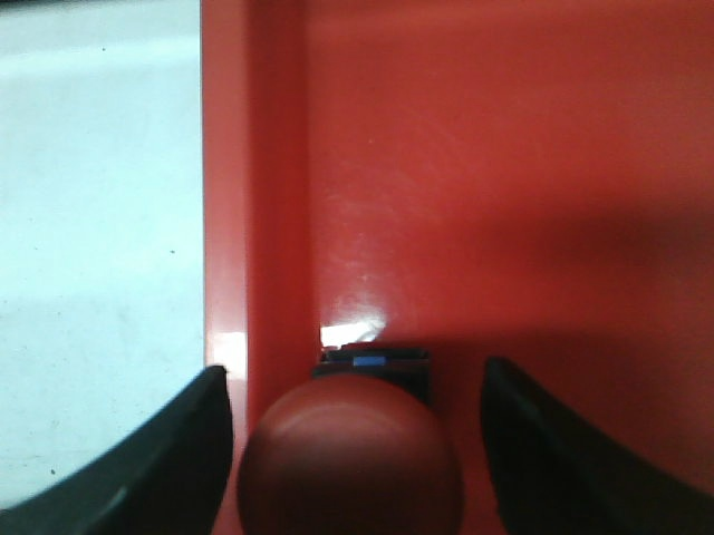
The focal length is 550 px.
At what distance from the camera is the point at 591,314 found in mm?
161

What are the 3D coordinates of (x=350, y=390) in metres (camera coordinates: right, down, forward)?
(0.000, 0.023, 0.092)

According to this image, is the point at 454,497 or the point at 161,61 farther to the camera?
the point at 161,61

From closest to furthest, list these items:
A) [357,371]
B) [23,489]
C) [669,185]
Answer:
[357,371] → [669,185] → [23,489]

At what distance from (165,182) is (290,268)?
5.6 centimetres

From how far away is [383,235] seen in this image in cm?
17.1

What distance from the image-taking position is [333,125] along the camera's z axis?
0.17 m

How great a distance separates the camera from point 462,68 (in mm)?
171

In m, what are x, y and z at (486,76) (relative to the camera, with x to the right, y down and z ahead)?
(0.041, -0.055, 0.170)

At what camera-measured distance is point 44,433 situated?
18.3 cm

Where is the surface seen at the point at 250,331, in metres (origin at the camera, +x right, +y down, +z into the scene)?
(-0.027, 0.020, 0.144)

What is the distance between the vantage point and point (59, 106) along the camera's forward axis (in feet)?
0.62

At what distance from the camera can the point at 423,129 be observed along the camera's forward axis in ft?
0.56

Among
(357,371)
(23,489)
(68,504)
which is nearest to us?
(68,504)

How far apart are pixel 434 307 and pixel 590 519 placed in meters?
0.10

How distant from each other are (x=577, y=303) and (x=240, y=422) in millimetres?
101

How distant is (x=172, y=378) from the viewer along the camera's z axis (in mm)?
178

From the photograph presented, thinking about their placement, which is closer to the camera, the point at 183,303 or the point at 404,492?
the point at 404,492

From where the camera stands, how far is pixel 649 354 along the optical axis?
0.518 feet

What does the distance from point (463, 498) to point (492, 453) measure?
0.02 meters

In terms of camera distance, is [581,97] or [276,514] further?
[581,97]

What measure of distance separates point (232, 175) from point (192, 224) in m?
0.04

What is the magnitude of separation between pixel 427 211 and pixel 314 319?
0.160ft
